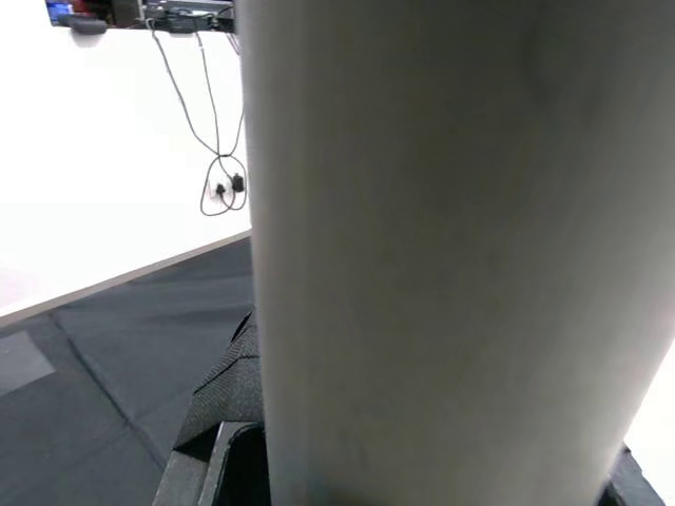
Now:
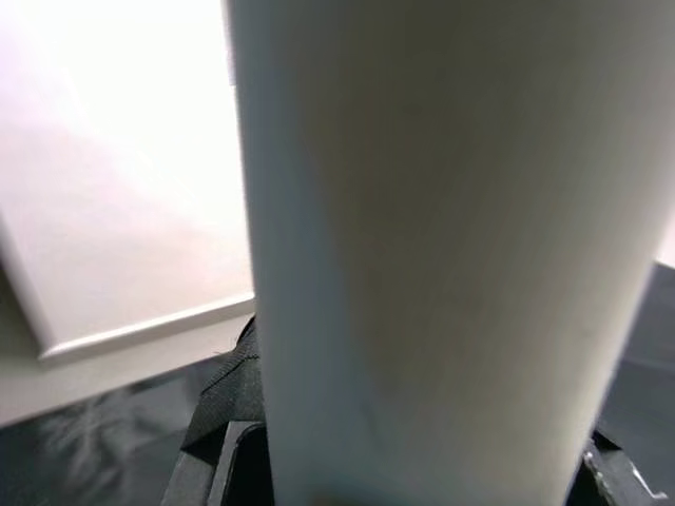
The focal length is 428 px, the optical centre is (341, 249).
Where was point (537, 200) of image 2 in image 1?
out of view
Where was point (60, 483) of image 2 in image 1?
out of view
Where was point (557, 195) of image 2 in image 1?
out of view
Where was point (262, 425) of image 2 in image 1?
on the gripper
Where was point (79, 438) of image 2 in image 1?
out of view
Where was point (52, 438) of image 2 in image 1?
out of view
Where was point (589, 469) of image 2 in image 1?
on the gripper
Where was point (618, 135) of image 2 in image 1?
out of view
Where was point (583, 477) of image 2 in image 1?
on the gripper
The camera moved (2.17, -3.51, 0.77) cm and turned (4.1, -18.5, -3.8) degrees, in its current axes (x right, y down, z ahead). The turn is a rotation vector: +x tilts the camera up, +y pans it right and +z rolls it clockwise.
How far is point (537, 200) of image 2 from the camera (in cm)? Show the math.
In image 1: out of view, so can't triangulate
Depth by eye ≈ 4.3 cm
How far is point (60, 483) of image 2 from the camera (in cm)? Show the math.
In image 1: out of view, so can't triangulate
Depth by eye ≈ 29.9 cm
